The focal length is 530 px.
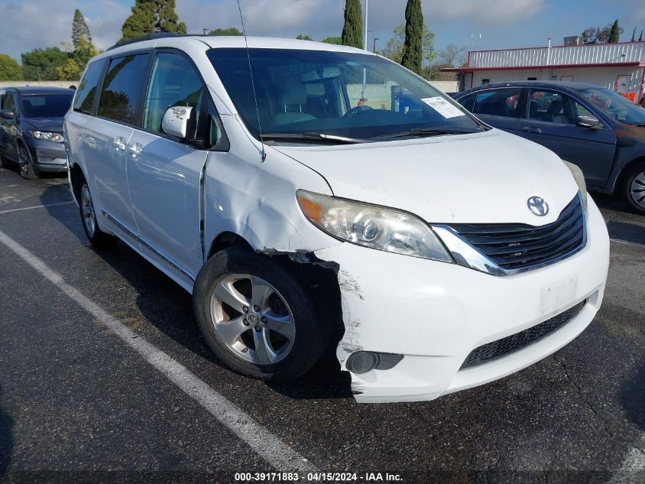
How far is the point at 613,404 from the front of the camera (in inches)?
102

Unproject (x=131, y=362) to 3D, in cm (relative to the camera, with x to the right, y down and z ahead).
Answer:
(-111, 69, 305)

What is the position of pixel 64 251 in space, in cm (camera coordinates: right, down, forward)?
(-252, 10, 515)

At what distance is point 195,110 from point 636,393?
9.03ft

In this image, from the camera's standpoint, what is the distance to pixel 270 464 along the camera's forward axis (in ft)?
7.26

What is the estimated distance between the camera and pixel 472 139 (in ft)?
9.75

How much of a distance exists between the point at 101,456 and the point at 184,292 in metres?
1.88

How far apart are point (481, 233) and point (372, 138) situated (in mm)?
874

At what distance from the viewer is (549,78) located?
3551 cm

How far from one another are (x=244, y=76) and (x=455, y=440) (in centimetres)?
220

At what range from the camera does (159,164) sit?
319cm

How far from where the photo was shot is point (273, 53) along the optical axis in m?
3.28

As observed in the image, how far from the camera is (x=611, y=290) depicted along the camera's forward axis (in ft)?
13.3

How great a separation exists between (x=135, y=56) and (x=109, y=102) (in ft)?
1.70

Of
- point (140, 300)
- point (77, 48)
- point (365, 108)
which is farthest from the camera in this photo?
point (77, 48)

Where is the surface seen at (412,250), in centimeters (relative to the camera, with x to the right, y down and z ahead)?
(36, 3, 212)

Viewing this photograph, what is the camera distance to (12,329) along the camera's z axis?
3.48m

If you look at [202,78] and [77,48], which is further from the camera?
[77,48]

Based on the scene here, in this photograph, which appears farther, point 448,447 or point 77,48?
point 77,48

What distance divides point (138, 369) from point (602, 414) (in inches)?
95.0

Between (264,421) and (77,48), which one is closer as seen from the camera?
(264,421)

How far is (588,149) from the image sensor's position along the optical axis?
6702 mm

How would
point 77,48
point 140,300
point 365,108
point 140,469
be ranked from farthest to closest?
point 77,48 > point 140,300 > point 365,108 > point 140,469
